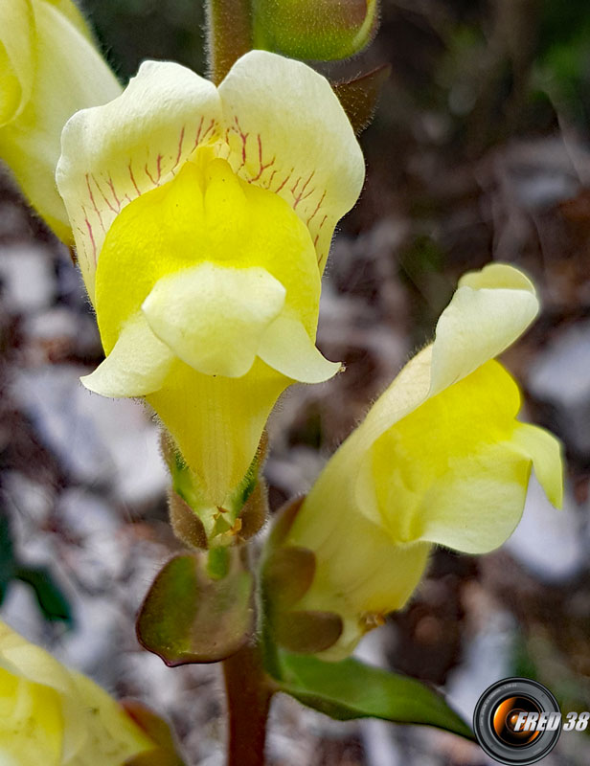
Query: I want to know how far the flower tube at (x=210, y=246) is from the camera.
Result: 9.9 cm
